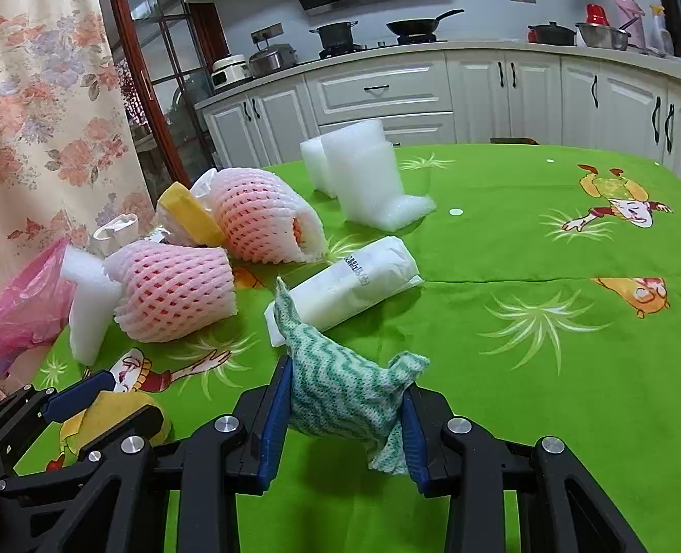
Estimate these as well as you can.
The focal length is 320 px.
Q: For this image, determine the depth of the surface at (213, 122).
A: 177.7 centimeters
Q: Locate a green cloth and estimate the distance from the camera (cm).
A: (339, 385), 9.7 centimeters
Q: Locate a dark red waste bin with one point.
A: Not in frame
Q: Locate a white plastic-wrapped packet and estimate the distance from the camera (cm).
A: (355, 277), 17.7 centimeters
